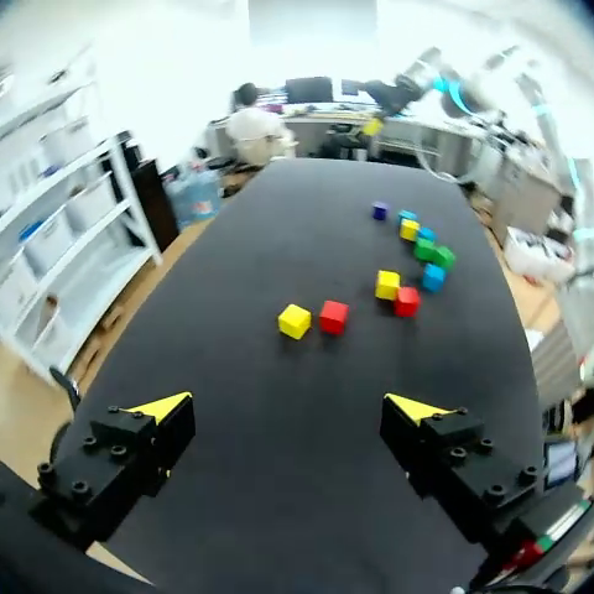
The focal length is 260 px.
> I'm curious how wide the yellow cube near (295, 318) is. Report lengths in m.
Around 0.040 metres
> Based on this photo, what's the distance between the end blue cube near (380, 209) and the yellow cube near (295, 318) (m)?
Around 0.357 metres
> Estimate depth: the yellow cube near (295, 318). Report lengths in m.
Around 0.344 metres
